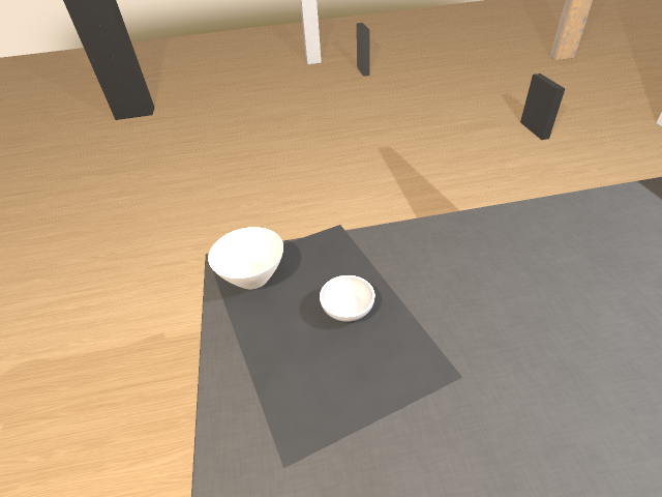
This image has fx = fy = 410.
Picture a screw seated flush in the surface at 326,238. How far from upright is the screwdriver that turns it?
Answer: 0 deg.
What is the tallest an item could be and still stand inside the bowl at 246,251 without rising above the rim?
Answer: 6 centimeters.
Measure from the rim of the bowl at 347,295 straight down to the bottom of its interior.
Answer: 3 centimeters.
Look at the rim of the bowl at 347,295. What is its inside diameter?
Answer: 8 centimeters.
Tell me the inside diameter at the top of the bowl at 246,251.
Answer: 12 centimeters.
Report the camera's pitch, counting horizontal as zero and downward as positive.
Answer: 42 deg.
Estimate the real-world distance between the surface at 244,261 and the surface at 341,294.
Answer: 20 centimeters.
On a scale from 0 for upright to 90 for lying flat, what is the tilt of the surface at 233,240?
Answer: 23 deg.
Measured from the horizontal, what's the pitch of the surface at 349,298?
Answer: 2 deg.
